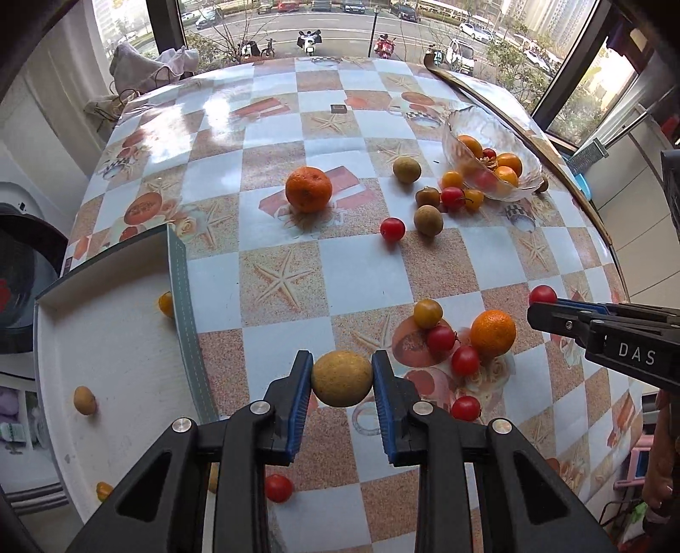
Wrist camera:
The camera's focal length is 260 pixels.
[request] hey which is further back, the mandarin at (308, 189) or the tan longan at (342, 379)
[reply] The mandarin.
